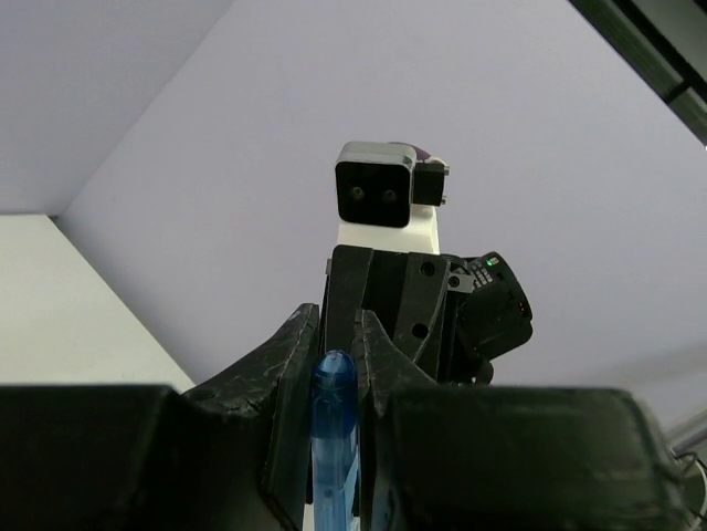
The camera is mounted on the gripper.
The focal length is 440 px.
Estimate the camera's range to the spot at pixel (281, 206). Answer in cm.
75.3 cm
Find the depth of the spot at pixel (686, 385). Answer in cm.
66.0 cm
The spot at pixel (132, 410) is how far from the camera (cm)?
3.3 cm
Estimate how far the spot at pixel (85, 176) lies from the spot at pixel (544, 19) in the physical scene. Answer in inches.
32.3 in
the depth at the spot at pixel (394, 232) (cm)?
24.9 cm
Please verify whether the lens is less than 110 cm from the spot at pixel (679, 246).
Yes
